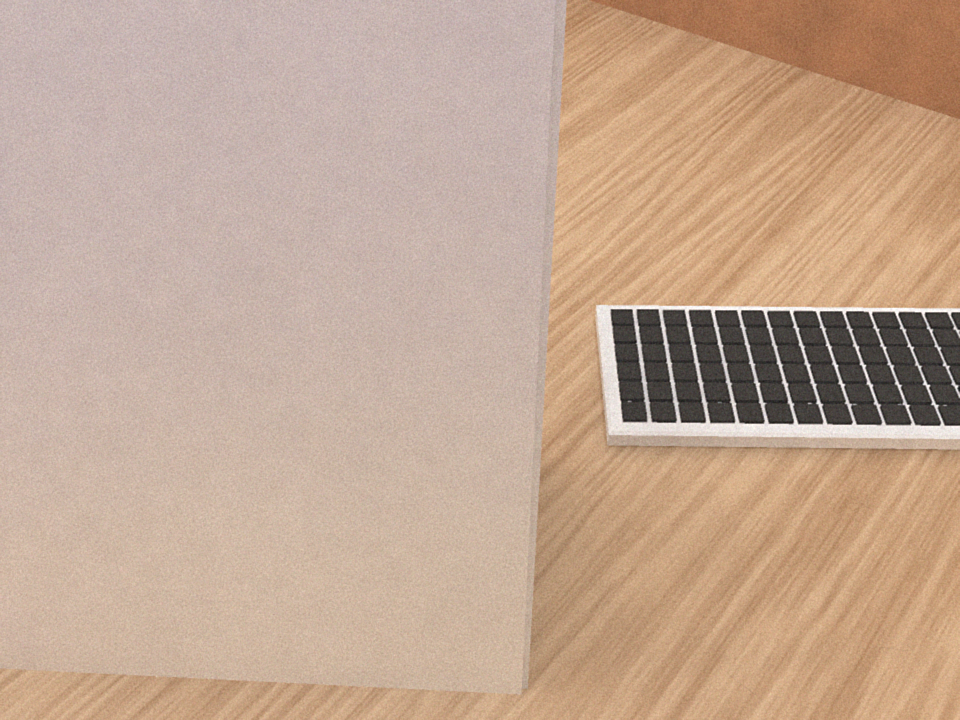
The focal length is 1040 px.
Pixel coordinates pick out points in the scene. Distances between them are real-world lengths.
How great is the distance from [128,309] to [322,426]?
0.088 metres

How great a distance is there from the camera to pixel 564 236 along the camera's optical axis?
854mm

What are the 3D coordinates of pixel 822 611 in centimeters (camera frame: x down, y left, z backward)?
(14.3, -19.5, -59.3)

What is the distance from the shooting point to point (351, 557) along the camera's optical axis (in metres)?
0.481

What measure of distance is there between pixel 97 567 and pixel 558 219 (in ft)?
1.633

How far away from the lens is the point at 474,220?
1.140 feet

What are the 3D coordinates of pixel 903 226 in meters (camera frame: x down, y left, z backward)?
(-0.110, -0.350, -0.863)

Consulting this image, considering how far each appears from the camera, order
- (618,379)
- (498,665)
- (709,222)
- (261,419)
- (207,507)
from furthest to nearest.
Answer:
(709,222) > (618,379) > (498,665) > (207,507) > (261,419)

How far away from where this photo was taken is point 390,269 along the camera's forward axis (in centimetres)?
36.4

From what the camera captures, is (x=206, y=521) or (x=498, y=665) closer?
(x=206, y=521)

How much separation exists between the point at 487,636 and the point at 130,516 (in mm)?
181

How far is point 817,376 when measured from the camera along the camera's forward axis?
709 mm

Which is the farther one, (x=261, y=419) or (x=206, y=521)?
(x=206, y=521)

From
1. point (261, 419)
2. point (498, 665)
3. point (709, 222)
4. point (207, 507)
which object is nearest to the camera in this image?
point (261, 419)

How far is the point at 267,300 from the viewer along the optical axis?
377mm

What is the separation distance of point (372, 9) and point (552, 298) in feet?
1.664

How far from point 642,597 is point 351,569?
195mm

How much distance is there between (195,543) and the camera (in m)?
0.480

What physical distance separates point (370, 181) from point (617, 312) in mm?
441

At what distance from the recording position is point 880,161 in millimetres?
935

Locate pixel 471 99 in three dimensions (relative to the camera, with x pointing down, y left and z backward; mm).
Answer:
(-79, 3, -317)

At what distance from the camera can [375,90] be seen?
1.039ft

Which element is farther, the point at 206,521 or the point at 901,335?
the point at 901,335
